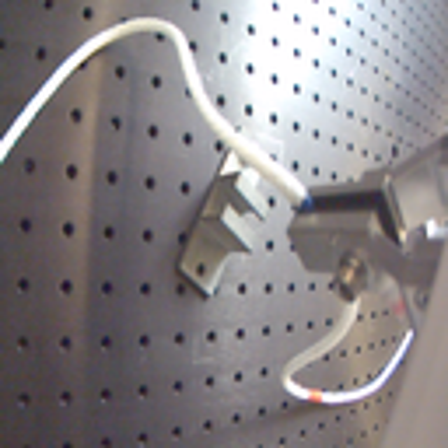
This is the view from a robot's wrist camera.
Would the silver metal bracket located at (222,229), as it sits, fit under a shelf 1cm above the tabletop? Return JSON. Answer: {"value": false}
